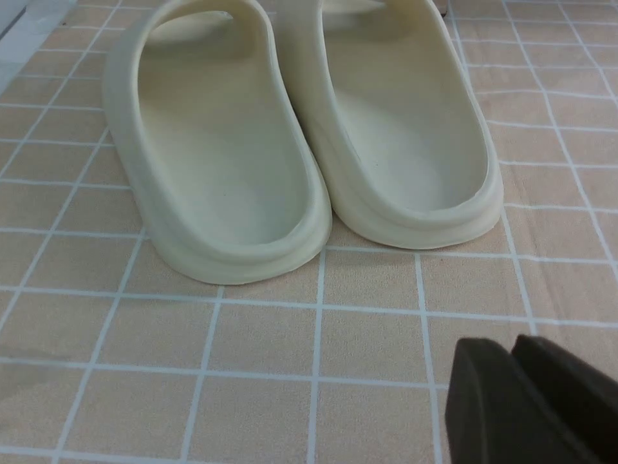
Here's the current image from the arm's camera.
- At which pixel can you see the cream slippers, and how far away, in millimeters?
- (307, 129), 341 mm
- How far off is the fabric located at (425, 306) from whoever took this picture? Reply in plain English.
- The camera can't see the fabric from here.
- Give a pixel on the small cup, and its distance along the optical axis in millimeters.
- The camera can't see the small cup from here.
